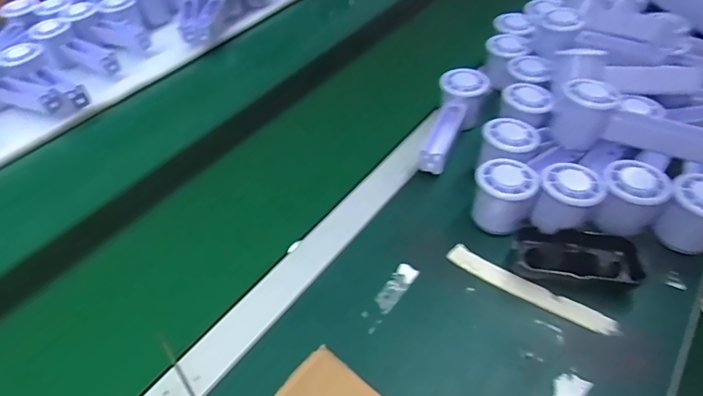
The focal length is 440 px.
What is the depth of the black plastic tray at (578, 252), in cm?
42.0
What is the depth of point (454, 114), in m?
0.519
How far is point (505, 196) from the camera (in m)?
0.421
